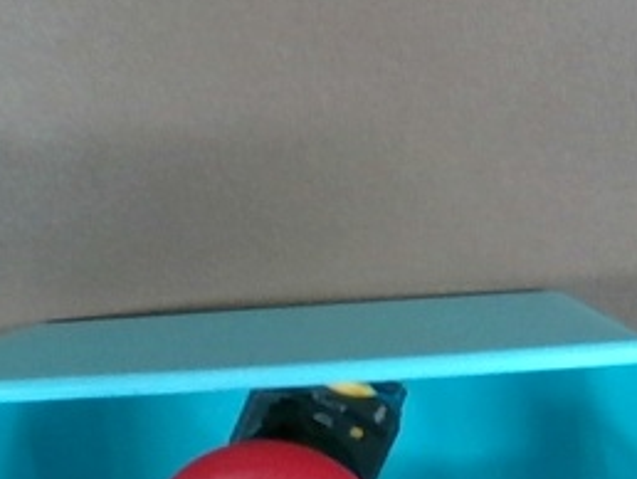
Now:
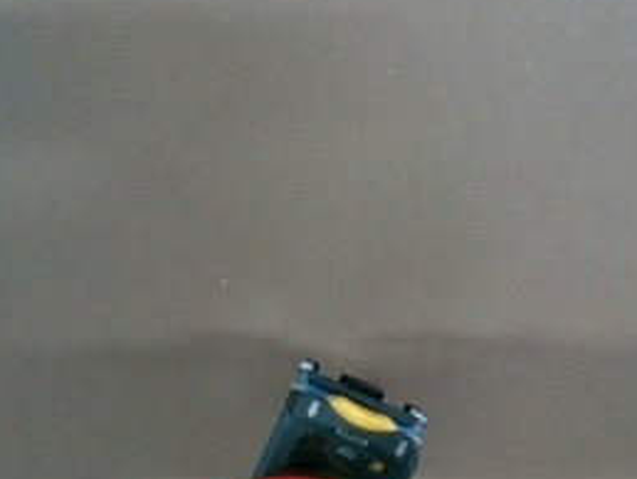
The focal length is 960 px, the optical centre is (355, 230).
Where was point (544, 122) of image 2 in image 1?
out of view
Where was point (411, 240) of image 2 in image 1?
out of view
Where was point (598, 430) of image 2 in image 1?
out of view
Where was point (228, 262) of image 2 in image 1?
out of view
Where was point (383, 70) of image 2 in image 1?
out of view
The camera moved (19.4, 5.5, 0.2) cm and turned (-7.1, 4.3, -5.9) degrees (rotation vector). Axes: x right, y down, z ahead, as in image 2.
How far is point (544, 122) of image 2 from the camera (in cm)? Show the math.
In image 1: out of view, so can't triangulate
Depth by eye: about 22.2 cm
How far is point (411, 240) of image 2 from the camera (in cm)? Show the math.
In image 1: out of view, so can't triangulate
Depth by eye: about 22.9 cm
